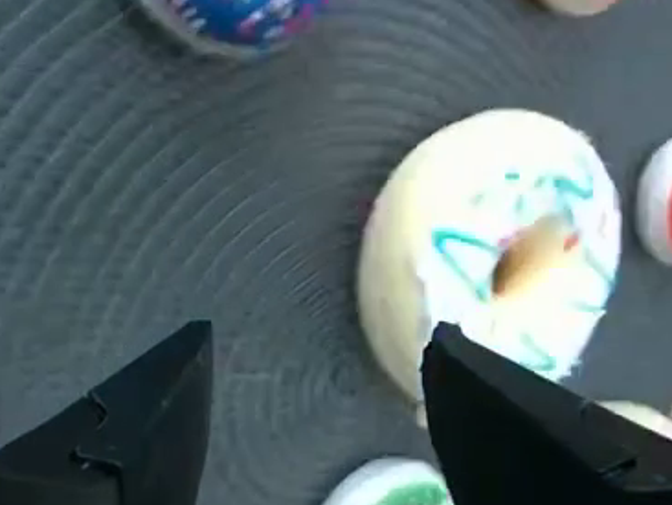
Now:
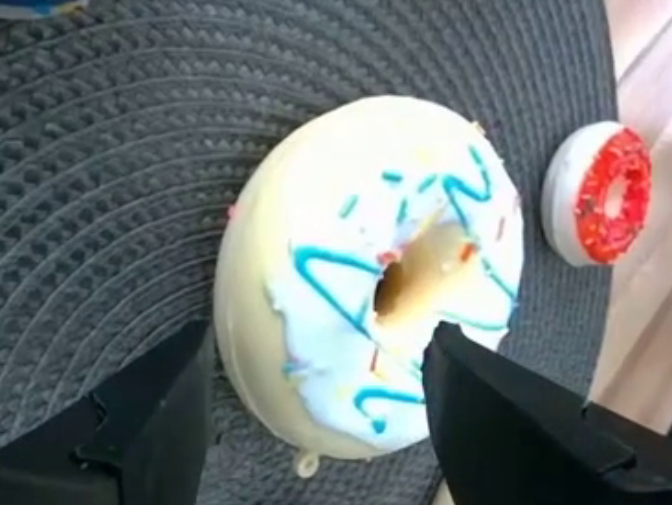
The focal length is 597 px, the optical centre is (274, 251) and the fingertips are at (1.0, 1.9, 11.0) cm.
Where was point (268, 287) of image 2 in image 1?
[410, 262]
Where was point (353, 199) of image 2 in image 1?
[480, 192]
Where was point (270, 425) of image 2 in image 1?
[402, 380]
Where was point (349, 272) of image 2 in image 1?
[477, 252]
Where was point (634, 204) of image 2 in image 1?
out of view
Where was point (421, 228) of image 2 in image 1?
[535, 219]
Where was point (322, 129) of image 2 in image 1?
[449, 136]
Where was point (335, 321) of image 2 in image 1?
[463, 294]
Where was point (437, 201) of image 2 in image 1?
[549, 196]
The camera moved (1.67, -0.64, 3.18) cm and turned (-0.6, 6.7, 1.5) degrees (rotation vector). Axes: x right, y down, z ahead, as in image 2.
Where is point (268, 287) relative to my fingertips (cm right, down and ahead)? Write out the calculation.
Match in image 1: (410, 262)
Lens distortion: small
Corrected for the turn = (410, 262) rotated by (0.6, -6.7, -1.5) degrees = (338, 253)
Parallax in x = 338 - 268 = 70 px
Pixels from centre = 338 - 274 = 64 px
Depth = (focal length * move right - pixels from centre * move ahead) / parallax = (597 * 1.67 - 64 * 3.18) / 70 = (996.99 - 203.52) / 70 = 793.47 / 70 = 11.3 cm
Right of the camera = (x - centre x) * depth / focal length = (268 - 274) * 11.3 / 597 = -0.1 cm
Down from the camera = (y - centre y) * depth / focal length = (287 - 251) * 11.3 / 597 = 0.7 cm
From the fingertips = (right, down, depth) - fingertips = (-0.1, 0.7, 11.3) - (1.0, 1.9, 11.0) = (-1.1, -1.2, 0.3) cm
Between the fingers? maybe
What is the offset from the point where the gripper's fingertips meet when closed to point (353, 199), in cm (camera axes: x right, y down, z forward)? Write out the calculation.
Match in image 1: (480, 192)
Lens distortion: small
Corrected for the turn = (480, 192) rotated by (0.6, -6.7, -1.5) degrees = (403, 183)
Parallax in x = 403 - 353 = 50 px
Pixels from centre = 403 - 274 = 129 px
Depth = (focal length * move right - pixels from centre * move ahead) / parallax = (597 * 1.67 - 129 * 3.18) / 50 = (996.99 - 410.22) / 50 = 586.77 / 50 = 11.7 cm
Right of the camera = (x - centre x) * depth / focal length = (353 - 274) * 11.7 / 597 = 1.5 cm
Down from the camera = (y - centre y) * depth / focal length = (199 - 251) * 11.7 / 597 = -1.0 cm
From the fingertips = (right, down, depth) - fingertips = (1.5, -1.0, 11.7) - (1.0, 1.9, 11.0) = (0.5, -2.9, 0.7) cm
Between the fingers? no
